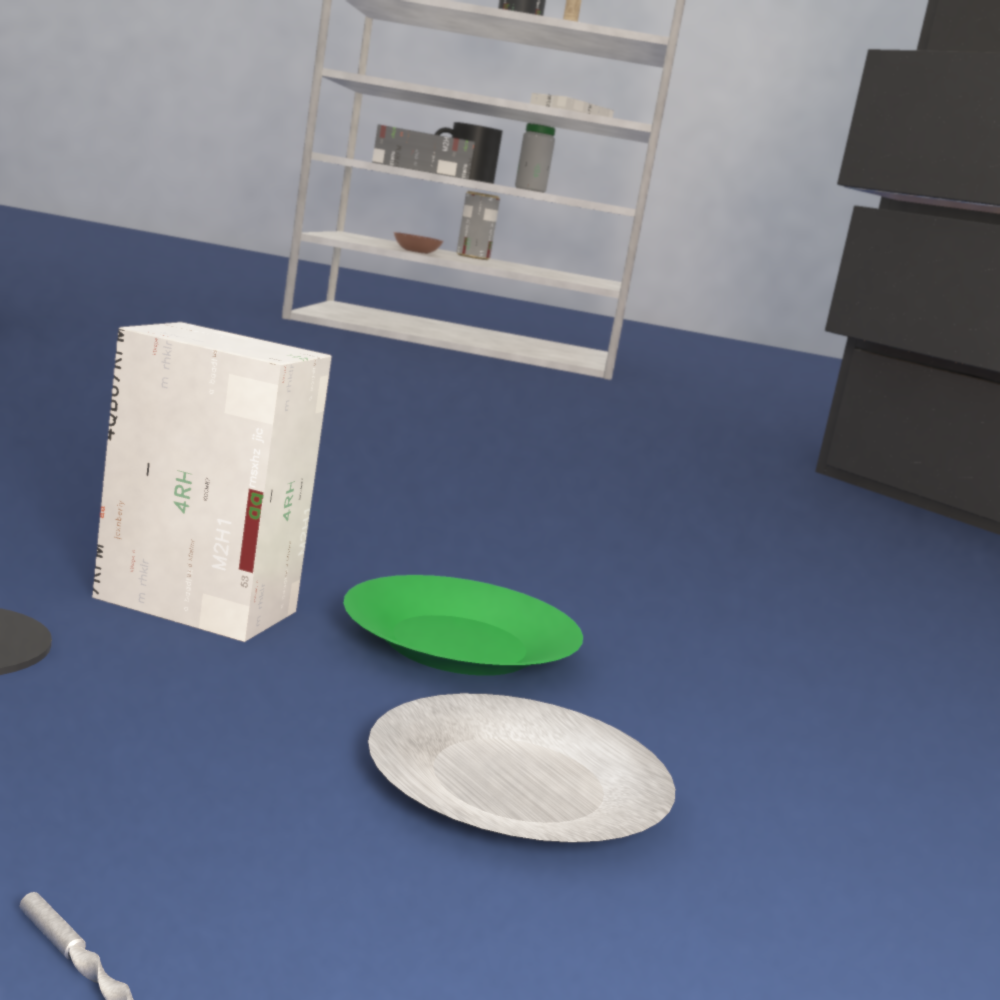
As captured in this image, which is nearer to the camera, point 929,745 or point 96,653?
point 96,653

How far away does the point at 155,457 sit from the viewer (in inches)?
28.03

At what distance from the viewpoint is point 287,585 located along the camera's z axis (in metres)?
0.76

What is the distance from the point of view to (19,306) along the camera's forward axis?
1.80 m

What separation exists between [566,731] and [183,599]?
0.797 feet

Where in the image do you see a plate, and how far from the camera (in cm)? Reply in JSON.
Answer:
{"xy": [522, 767], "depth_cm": 61.3}

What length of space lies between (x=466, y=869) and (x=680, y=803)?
0.461 ft

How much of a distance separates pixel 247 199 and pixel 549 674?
3.04m

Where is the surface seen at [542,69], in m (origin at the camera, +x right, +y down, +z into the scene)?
(0.117, -1.181, 3.364)

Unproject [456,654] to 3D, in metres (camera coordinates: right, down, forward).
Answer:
(-0.026, 0.094, 0.746)

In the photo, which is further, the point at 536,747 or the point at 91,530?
the point at 91,530

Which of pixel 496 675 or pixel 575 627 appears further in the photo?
pixel 575 627

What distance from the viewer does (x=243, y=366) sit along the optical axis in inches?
26.95

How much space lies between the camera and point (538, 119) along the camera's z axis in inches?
87.97

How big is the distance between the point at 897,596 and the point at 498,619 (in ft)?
1.42

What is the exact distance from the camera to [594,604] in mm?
901

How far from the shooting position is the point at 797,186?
3.36m

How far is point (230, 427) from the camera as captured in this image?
27.32 inches
